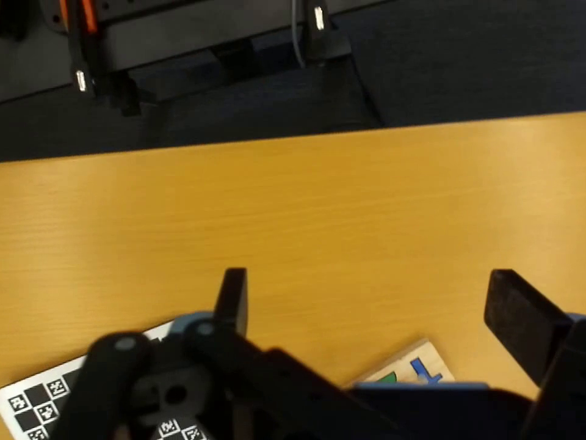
Measured from the camera, the surface at (x=368, y=45) is 135.2 centimetres away.
The distance between the lens and the surface at (x=444, y=246) is 42.0 centimetres.
The surface at (x=179, y=270) sits 42.3 centimetres from the camera.
The 3D distance between the surface at (x=158, y=113) and the surface at (x=368, y=45) comes to 67.3 centimetres.
The segment joining the surface at (x=444, y=246) and the surface at (x=86, y=87) has a length of 38.6 centimetres.
